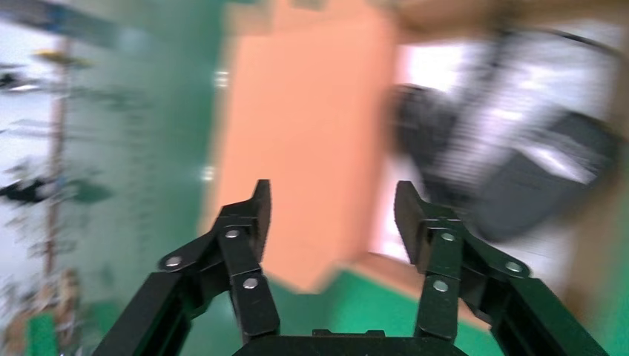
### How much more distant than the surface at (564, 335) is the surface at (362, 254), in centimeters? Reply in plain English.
The surface at (362, 254) is farther by 25.2 cm.

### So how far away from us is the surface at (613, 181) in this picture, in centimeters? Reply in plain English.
Its depth is about 20.5 cm.

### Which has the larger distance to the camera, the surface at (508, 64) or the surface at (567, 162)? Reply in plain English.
It's the surface at (508, 64).

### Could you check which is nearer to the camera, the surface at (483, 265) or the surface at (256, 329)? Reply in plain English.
Going with the surface at (256, 329).

